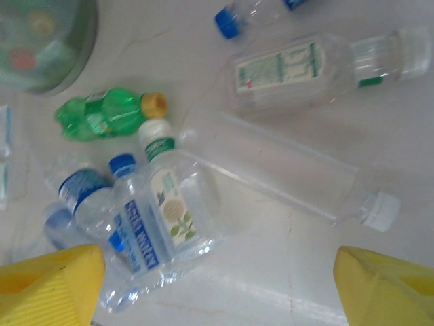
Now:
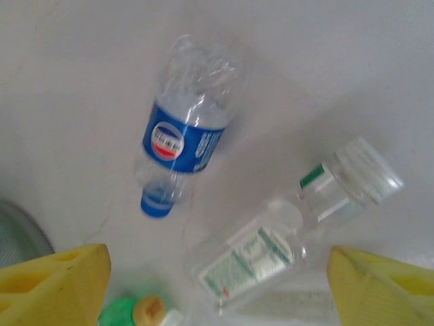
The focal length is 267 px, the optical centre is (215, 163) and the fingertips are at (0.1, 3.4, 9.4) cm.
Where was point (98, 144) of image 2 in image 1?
out of view
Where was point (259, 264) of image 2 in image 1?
[292, 69]
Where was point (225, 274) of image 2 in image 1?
[260, 69]
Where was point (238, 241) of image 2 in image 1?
[289, 47]
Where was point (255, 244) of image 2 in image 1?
[301, 53]
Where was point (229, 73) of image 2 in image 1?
out of view
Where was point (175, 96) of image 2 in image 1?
out of view
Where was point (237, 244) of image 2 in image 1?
[287, 50]
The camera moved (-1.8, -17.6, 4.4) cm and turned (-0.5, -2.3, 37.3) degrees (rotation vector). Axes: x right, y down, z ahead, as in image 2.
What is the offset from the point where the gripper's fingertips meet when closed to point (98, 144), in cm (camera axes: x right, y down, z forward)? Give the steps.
Same point in image 1: out of view, so can't triangulate
Depth ~ 29.5 cm
Right of the camera = (x - centre x) * depth / focal length = (98 - 215) * 29.5 / 267 = -12.9 cm
Down from the camera = (y - centre y) * depth / focal length = (144 - 163) * 29.5 / 267 = -2.1 cm
Offset = (right, down, depth) - fingertips = (-12.9, -2.1, 29.5) - (0.1, 3.4, 9.4) = (-13.0, -5.5, 20.1) cm
Between the fingers? no
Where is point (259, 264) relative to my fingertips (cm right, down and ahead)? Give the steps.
Same point in image 1: (292, 69)
Lens distortion: small
With the camera's turn undone = (292, 69) rotated by (0.5, 2.3, -37.3) degrees = (229, 35)
Parallax in y = 35 - 264 = -229 px
Pixels from centre = 35 - 163 = -128 px
Depth = (focal length * move down - pixels from centre * move ahead) / parallax = (267 * (-17.6) - (-128) * 4.4) / (-229) = (-4699.2 - (-563.2)) / (-229) = -4136 / (-229) = 18.1 cm
Right of the camera = (x - centre x) * depth / focal length = (259 - 215) * 18.1 / 267 = 3.0 cm
Down from the camera = (y - centre y) * depth / focal length = (264 - 163) * 18.1 / 267 = 6.8 cm
Offset = (right, down, depth) - fingertips = (3.0, 6.8, 18.1) - (0.1, 3.4, 9.4) = (2.9, 3.4, 8.7) cm
Between the fingers? no
